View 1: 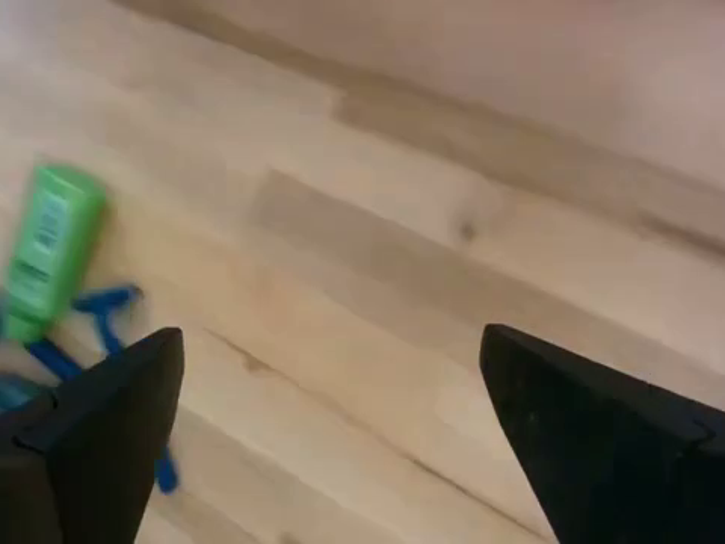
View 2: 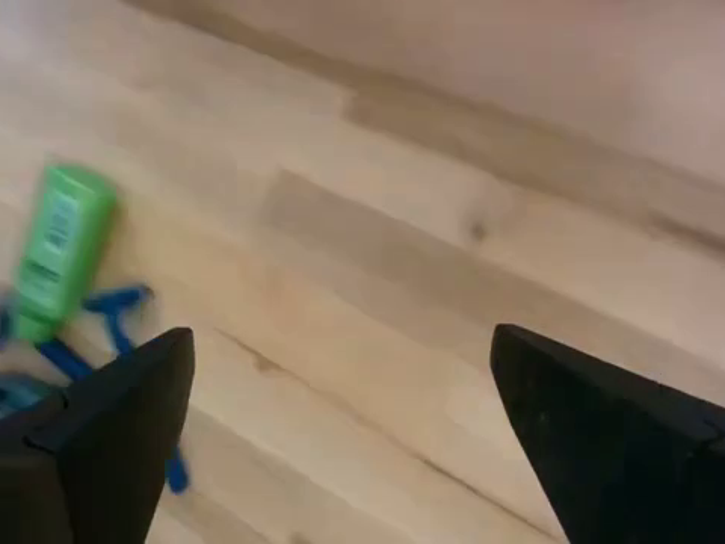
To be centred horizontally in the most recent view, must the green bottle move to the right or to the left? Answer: right
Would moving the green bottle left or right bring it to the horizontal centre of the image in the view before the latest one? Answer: right
